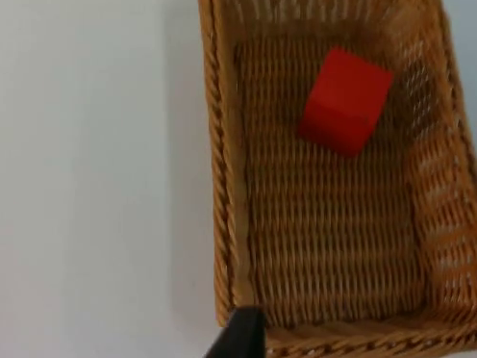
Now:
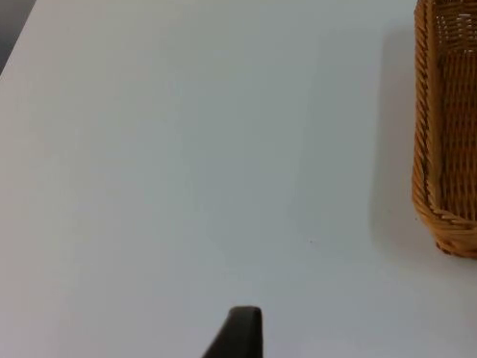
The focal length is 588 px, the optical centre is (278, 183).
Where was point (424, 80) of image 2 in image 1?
[218, 121]
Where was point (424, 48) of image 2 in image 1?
[215, 65]
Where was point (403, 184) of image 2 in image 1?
[203, 244]
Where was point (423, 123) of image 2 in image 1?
[222, 193]
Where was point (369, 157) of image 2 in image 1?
[158, 207]
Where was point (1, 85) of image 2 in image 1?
out of view
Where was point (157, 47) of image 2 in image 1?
out of view
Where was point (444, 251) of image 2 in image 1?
hidden
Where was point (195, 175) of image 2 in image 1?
out of view
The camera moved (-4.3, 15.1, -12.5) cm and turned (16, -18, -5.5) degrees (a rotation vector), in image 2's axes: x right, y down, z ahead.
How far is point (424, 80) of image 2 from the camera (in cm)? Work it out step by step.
Same point in image 1: (218, 121)
Lens distortion: small
With the camera's turn undone = (218, 121) rotated by (-16, 18, 5.5) degrees = (404, 292)
Disparity in y = 292 - 80 = 212 px
Pixels from centre = 292 - 183 = 109 px
Depth = (focal length * move down - pixels from centre * move ahead) / disparity = (588 * 15.1 - 109 * (-12.5)) / 212 = (8878.8 - (-1362.5)) / 212 = 10241.3 / 212 = 48.3 cm
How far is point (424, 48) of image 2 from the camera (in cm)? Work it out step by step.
Same point in image 1: (215, 65)
Lens distortion: small
With the camera's turn undone = (215, 65) rotated by (-16, 18, 5.5) degrees = (406, 235)
Disparity in y = 235 - 48 = 187 px
Pixels from centre = 235 - 183 = 52 px
Depth = (focal length * move down - pixels from centre * move ahead) / disparity = (588 * 15.1 - 52 * (-12.5)) / 187 = (8878.8 - (-650)) / 187 = 9528.8 / 187 = 51.0 cm
